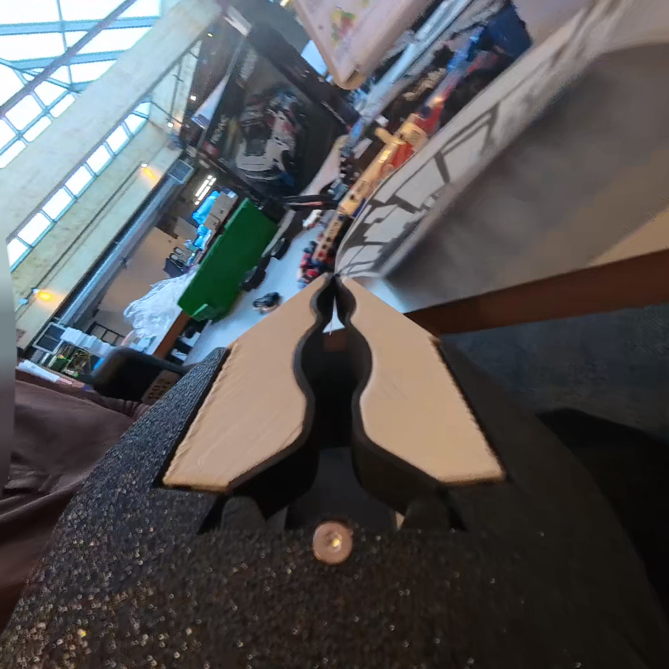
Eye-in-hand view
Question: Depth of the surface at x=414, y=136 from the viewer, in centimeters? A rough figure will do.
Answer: Roughly 29 centimeters.

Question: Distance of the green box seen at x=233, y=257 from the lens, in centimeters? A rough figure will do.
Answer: Roughly 85 centimeters.

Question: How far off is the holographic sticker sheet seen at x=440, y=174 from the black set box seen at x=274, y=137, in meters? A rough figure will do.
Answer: Roughly 0.71 meters.

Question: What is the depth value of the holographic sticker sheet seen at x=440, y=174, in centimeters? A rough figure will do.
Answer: Roughly 21 centimeters.

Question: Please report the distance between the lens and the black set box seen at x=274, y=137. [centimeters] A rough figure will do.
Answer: Roughly 79 centimeters.

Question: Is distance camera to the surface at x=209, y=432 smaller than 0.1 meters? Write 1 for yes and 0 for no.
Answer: 1

